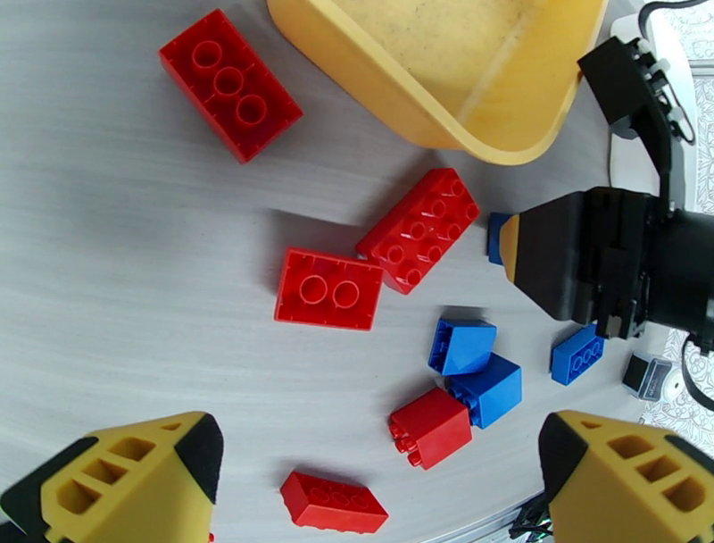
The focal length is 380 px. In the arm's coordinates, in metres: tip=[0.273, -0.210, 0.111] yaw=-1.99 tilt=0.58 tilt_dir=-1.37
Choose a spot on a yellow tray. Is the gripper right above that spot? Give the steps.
Yellow tray: at (474, 76)
Going straight down, the gripper lands at: (274, 330)
Error right in the picture ≈ 0.120 m
Error up in the picture ≈ 0.144 m
Picture right, in the arm's axes = (cos(yaw), sin(yaw)) = (cos(-1.99), sin(-1.99)) = (-0.407, -0.913)
Picture up, in the arm's axes = (-sin(yaw), cos(yaw)) = (0.913, -0.407)
Move = error right × picture right + error up × picture up = 0.120 × (-0.407, -0.913) + 0.144 × (0.913, -0.407) = (0.083, -0.168) m
Target = tip + move = (0.273, -0.210) + (0.083, -0.168) = (0.356, -0.378) m
Distance to move = √(0.083² + (-0.168)²) = 0.187 m
Lined up (within 0.02 m)? 0.187 ≥ 0.02, so no
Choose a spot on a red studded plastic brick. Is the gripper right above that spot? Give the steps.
Red studded plastic brick: at (209, 61)
Going straight down, the gripper lands at: (274, 330)
Error right in the picture ≈ -0.034 m
Error up in the picture ≈ 0.125 m
Picture right, in the arm's axes = (cos(yaw), sin(yaw)) = (cos(-1.99), sin(-1.99)) = (-0.407, -0.913)
Picture up, in the arm's axes = (-sin(yaw), cos(yaw)) = (0.913, -0.407)
Move = error right × picture right + error up × picture up = -0.034 × (-0.407, -0.913) + 0.125 × (0.913, -0.407) = (0.128, -0.020) m
Target = tip + move = (0.273, -0.210) + (0.128, -0.020) = (0.401, -0.230) m
Distance to move = √(0.128² + (-0.020)²) = 0.130 m
Lined up (within 0.02 m)? 0.130 ≥ 0.02, so no
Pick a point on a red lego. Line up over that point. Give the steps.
Red lego: at (323, 504)
Going straight down, the gripper lands at: (274, 330)
Error right in the picture ≈ 0.011 m
Error up in the picture ≈ -0.103 m
Picture right, in the arm's axes = (cos(yaw), sin(yaw)) = (cos(-1.99), sin(-1.99)) = (-0.407, -0.913)
Picture up, in the arm's axes = (-sin(yaw), cos(yaw)) = (0.913, -0.407)
Move = error right × picture right + error up × picture up = 0.011 × (-0.407, -0.913) + (-0.103) × (0.913, -0.407) = (-0.099, 0.032) m
Target = tip + move = (0.273, -0.210) + (-0.099, 0.032) = (0.174, -0.178) m
Distance to move = √((-0.099)² + 0.032²) = 0.104 m
Lined up already (within 0.02 m)? 0.104 ≥ 0.02, so no
